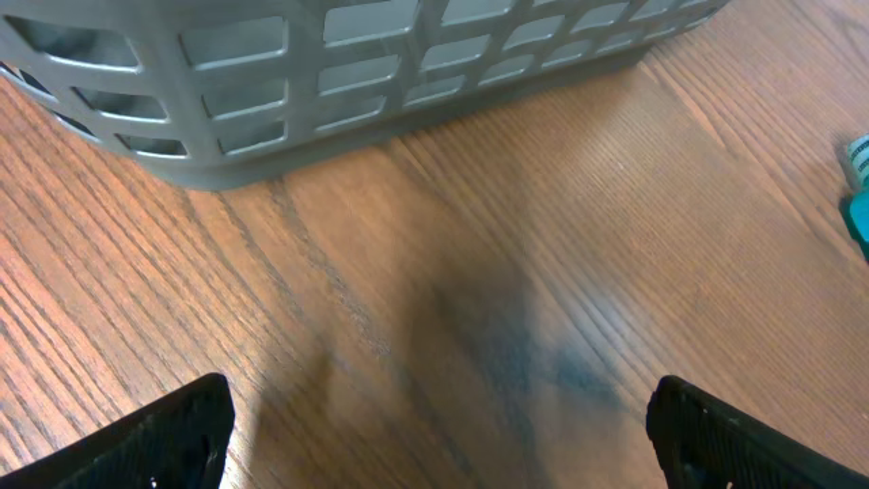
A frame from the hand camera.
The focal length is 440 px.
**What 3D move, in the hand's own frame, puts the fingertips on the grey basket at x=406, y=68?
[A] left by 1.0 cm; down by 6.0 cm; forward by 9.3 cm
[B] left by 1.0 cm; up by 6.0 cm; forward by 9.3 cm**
B

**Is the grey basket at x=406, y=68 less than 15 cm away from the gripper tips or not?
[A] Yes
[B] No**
A

